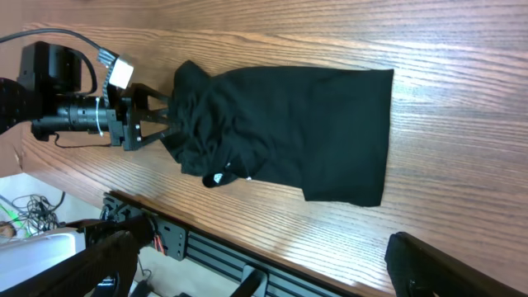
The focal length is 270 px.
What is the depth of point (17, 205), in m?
2.268
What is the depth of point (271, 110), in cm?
40.9
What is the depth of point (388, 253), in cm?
9.5
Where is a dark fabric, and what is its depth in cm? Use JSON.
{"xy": [285, 124], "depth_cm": 40.6}
